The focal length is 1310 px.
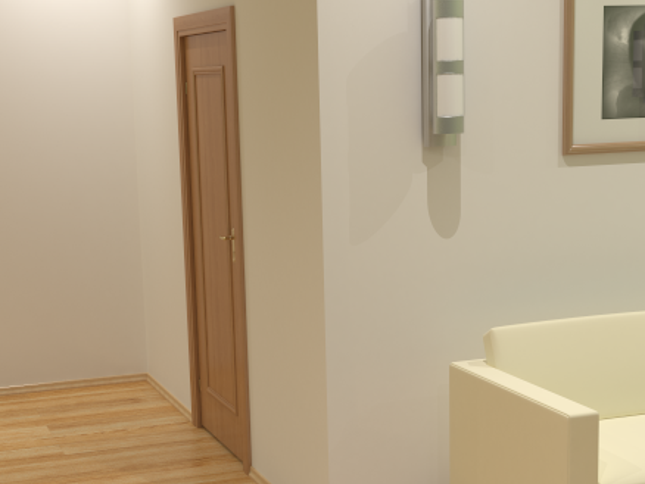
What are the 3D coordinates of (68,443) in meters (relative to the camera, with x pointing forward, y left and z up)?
(6.62, 1.30, -1.03)

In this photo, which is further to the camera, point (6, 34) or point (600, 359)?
point (6, 34)

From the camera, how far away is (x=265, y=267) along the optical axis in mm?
5572

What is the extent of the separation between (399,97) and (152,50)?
8.75ft

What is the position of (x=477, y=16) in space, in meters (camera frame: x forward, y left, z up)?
(5.00, -0.58, 0.84)

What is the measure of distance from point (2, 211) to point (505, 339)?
12.5 ft

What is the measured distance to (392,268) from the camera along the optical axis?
4992 mm

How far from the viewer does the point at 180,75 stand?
6644 millimetres

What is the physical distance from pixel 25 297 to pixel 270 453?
8.49ft

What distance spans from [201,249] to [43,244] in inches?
60.1

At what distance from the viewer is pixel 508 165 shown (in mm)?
5117

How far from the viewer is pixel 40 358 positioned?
7.77 meters

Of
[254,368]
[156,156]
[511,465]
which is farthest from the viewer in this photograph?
[156,156]

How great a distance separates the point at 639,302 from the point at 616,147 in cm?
65

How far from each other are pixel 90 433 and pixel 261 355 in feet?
5.03

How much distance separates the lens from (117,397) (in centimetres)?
757

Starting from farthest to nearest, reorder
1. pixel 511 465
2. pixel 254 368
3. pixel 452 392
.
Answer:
pixel 254 368, pixel 452 392, pixel 511 465

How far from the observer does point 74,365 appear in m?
7.85

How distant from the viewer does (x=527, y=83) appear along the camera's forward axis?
5.10 metres

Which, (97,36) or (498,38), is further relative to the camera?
(97,36)

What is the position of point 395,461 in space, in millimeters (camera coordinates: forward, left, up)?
(5087, -287, -862)

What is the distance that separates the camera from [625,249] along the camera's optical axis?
17.5 ft
